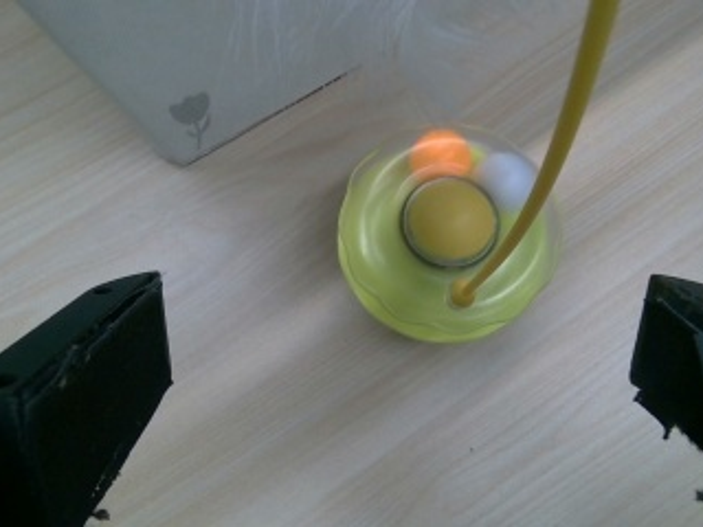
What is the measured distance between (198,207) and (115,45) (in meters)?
0.093

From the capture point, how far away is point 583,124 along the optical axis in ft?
0.808

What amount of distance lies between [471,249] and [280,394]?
11.2 centimetres

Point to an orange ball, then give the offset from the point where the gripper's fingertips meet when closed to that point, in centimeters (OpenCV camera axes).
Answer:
[440,154], offset (2.4, -5.0, 7.1)

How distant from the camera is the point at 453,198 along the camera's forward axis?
0.180 meters

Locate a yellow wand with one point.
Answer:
[550, 154]

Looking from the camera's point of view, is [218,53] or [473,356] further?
[473,356]

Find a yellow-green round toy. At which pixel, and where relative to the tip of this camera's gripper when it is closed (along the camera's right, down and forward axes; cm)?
(447,249), offset (2.5, -1.3, 6.5)

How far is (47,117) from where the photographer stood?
263 millimetres

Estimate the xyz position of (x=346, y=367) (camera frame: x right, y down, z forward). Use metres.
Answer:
(-0.003, 0.049, 0.224)

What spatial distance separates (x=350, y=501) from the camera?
21.1 centimetres

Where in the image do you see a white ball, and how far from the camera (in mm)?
[508, 174], 182 mm

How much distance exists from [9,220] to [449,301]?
22.9 cm

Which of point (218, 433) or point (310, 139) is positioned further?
point (310, 139)

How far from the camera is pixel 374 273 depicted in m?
0.184

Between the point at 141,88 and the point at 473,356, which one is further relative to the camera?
the point at 473,356

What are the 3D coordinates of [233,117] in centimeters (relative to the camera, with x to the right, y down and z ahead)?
(-5.7, -7.1, 23.4)

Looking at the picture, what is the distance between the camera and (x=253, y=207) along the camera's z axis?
0.244 m

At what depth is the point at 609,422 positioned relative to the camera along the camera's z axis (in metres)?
0.213

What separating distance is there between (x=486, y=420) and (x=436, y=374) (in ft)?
0.099

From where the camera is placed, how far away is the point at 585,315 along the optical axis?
224 millimetres
